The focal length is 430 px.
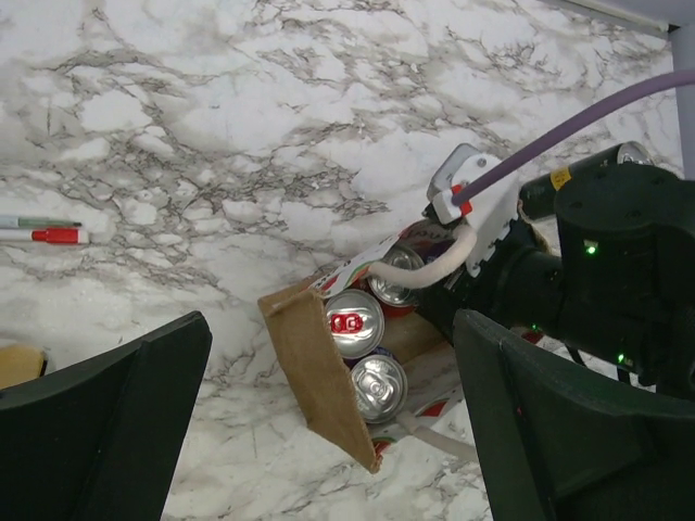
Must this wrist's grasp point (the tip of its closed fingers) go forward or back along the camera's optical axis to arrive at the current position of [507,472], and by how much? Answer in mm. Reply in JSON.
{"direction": "back", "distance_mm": 49}

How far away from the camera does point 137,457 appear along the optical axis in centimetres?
9.9

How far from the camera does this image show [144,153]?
40.0 cm

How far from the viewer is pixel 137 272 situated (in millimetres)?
388

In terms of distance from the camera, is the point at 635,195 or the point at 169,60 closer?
the point at 635,195

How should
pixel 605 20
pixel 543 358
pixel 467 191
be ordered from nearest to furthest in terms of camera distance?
pixel 543 358, pixel 467 191, pixel 605 20

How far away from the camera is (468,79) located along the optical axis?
552 mm

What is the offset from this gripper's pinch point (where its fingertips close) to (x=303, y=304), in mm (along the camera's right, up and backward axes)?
(-28, -10, -164)

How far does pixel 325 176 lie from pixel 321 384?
232 millimetres

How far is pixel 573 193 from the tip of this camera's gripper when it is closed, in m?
0.158

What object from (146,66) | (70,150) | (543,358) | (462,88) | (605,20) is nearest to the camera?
(543,358)

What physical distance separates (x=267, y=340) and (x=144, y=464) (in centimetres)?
32.7

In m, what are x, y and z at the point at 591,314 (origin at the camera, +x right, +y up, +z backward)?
(0.141, -0.028, -0.248)

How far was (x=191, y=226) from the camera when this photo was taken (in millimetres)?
410

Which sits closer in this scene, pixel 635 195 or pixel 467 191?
pixel 635 195

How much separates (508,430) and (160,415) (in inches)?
3.46

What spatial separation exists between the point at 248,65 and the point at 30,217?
9.91 inches

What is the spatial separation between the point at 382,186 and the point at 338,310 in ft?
0.727

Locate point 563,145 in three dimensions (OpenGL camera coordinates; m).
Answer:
(0.303, 0.172, -0.605)

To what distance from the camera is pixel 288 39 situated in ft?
1.524

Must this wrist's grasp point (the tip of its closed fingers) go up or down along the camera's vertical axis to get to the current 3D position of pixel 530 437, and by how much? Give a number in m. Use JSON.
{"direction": "down", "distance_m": 0.017}

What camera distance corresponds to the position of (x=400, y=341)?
38.4 centimetres

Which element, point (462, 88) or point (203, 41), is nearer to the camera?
point (203, 41)

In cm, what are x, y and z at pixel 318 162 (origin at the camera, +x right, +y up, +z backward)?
(-3.6, 11.3, -46.5)

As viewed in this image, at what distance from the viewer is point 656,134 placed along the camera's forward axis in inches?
27.05

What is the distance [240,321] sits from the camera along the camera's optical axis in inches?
16.47

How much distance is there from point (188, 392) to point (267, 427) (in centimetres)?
31.5
